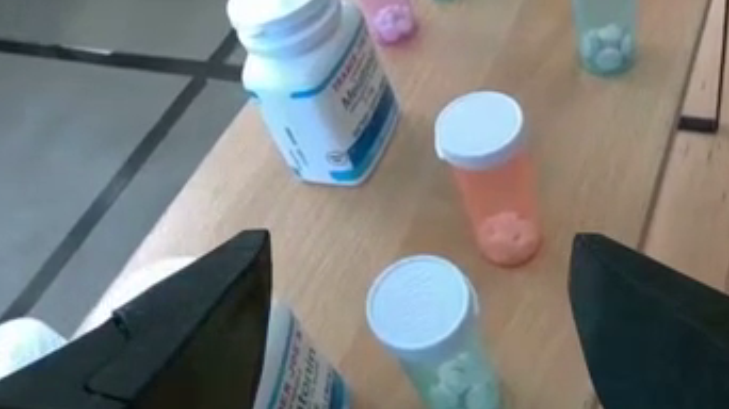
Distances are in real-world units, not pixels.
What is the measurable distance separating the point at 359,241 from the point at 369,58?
0.072m

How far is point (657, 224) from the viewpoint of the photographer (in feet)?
1.305

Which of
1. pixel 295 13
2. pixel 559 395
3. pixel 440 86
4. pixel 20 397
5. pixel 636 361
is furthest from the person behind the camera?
pixel 440 86

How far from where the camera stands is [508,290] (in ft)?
0.769

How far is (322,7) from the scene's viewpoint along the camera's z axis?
0.237 meters

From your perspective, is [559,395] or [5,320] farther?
[5,320]

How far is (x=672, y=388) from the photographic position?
0.259 ft

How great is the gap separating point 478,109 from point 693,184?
0.851ft

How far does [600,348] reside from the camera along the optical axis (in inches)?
3.80

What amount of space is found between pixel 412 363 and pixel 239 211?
14.4 cm

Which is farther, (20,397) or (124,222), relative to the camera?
(124,222)

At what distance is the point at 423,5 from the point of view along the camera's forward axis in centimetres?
34.8

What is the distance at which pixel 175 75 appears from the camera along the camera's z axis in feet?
7.121

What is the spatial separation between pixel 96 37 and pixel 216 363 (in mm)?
2675

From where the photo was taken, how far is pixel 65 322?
166.1cm

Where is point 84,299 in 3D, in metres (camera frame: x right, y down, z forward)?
(-0.673, 0.225, 1.685)

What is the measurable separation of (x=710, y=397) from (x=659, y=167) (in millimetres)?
190

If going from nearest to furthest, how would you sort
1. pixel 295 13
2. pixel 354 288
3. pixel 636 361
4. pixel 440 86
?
pixel 636 361 → pixel 295 13 → pixel 354 288 → pixel 440 86

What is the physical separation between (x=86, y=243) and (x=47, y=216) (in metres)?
0.208

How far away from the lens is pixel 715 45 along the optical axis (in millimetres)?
466

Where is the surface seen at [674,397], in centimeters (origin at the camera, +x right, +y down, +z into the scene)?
(3.5, 2.1, 7.9)

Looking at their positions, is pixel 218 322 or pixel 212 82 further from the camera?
pixel 212 82

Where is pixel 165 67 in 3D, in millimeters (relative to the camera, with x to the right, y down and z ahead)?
(-648, -449, 2220)
